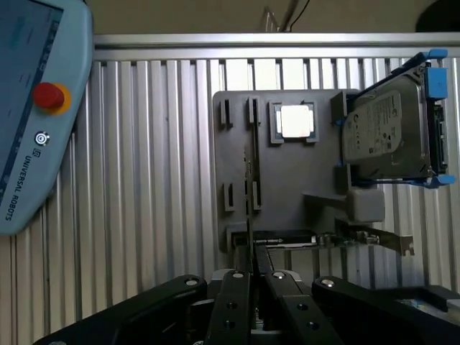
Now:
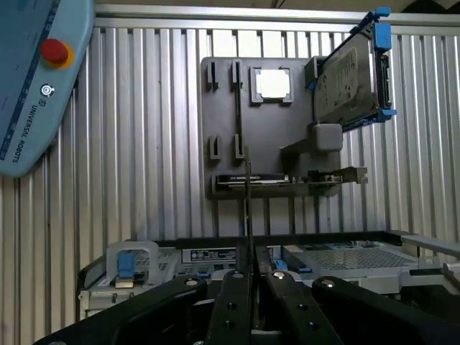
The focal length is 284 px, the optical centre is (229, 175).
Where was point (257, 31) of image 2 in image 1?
[276, 59]
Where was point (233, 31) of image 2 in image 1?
[248, 59]
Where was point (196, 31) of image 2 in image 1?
[207, 62]
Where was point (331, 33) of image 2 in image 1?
[361, 58]
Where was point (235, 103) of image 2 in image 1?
[252, 144]
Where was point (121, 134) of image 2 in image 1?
[125, 179]
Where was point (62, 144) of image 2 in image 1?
[62, 194]
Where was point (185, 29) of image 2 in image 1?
[195, 60]
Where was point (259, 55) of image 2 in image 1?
[278, 87]
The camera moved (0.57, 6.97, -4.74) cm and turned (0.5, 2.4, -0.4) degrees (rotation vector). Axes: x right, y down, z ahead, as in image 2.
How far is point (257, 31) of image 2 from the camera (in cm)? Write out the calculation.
Same point in image 1: (276, 59)
Lens distortion: small
Corrected for the turn = (276, 59) rotated by (-0.5, -2.4, 0.4) degrees = (265, 63)
Parallax in y = 63 − 31 = 32 px
Pixels from centre = 63 − 175 = -112 px
Depth = (focal length × move down − pixels from centre × move ahead) / parallax = (284 × 6.97 − (-112) × (-4.74)) / 32 = (1979.48 − 530.88) / 32 = 1448.6 / 32 = 45.3 cm
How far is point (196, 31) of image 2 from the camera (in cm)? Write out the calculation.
Same point in image 1: (207, 62)
Lens distortion: small
Corrected for the turn = (207, 62) rotated by (-0.5, -2.4, 0.4) degrees = (196, 64)
Parallax in y = 64 − 31 = 33 px
Pixels from centre = 64 − 175 = -111 px
Depth = (focal length × move down − pixels from centre × move ahead) / parallax = (284 × 6.97 − (-111) × (-4.74)) / 33 = (1979.48 − 526.14) / 33 = 1453.34 / 33 = 44.0 cm
